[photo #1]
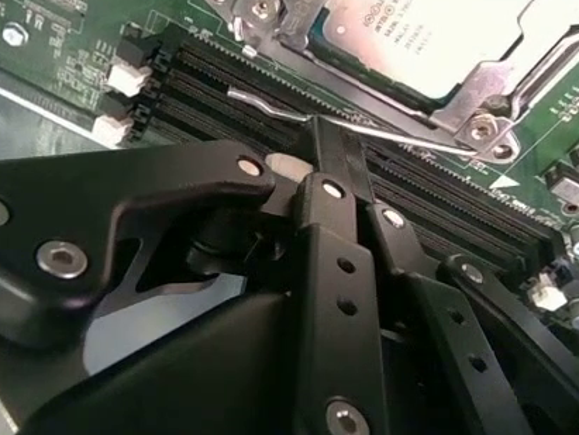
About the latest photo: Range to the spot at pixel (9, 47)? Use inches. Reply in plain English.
It's 6.9 inches away.
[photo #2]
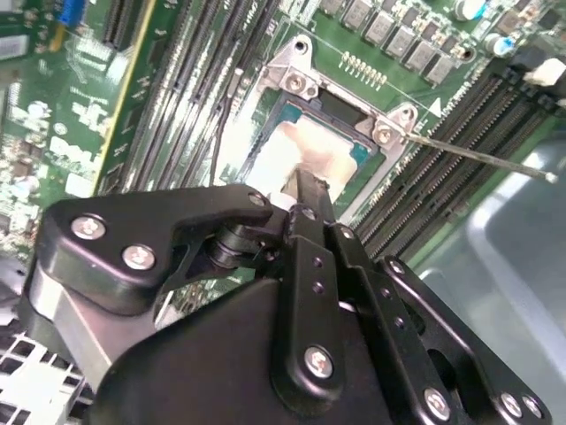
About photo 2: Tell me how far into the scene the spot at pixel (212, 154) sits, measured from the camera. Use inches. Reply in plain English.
About 6.8 inches.
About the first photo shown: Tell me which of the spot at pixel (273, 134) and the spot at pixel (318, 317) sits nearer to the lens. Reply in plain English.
Closer: the spot at pixel (318, 317)
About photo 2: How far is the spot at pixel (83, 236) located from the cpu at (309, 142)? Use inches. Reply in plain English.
Approximately 4.4 inches.
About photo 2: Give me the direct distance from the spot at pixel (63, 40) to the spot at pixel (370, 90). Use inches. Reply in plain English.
They're about 5.3 inches apart.
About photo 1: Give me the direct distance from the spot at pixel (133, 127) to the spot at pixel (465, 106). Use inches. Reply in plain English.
approx 4.0 inches
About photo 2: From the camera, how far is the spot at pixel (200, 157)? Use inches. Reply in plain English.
Depth: 6.8 inches.
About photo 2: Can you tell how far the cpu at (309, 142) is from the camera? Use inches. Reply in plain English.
About 6.3 inches from the camera.
